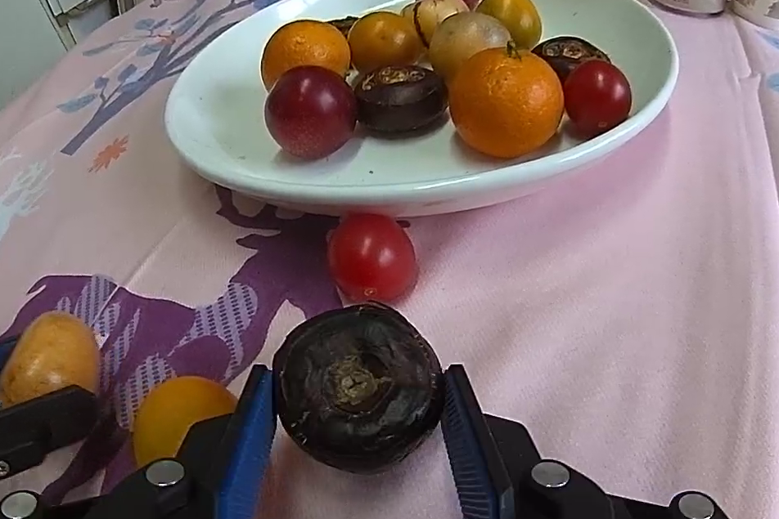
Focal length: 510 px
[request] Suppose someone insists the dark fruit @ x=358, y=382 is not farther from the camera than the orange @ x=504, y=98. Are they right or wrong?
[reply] right
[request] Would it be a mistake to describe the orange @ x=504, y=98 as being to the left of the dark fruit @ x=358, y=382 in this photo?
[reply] yes
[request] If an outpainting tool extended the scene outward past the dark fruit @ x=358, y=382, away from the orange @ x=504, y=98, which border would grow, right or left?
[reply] left
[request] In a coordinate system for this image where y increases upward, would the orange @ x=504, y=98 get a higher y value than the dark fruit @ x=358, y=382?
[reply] yes
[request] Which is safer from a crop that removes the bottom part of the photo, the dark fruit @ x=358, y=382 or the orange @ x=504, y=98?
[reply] the orange
